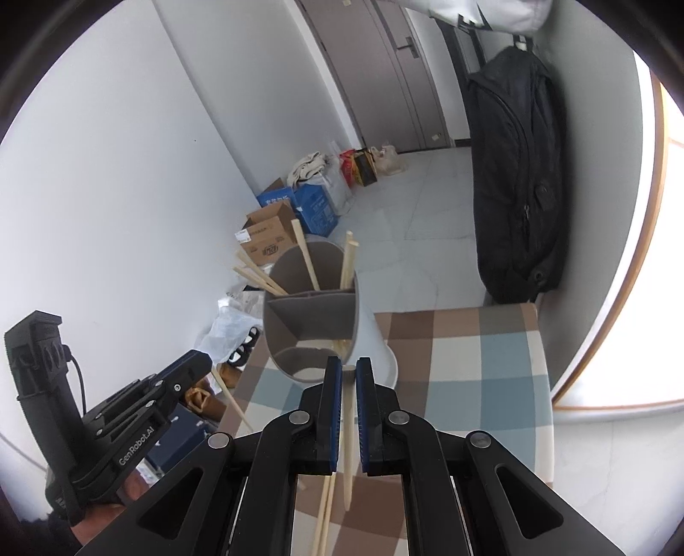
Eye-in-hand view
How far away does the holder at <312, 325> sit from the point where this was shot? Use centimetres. Depth: 28.0 centimetres.
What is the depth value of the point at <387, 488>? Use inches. About 8.6 inches.
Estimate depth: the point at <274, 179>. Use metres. Approximately 1.466 metres.
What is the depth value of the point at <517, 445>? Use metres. I'd estimate 0.196 metres.
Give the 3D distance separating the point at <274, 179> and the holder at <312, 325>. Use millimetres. About 1469 millimetres, straight-line.
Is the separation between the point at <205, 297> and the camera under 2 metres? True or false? true
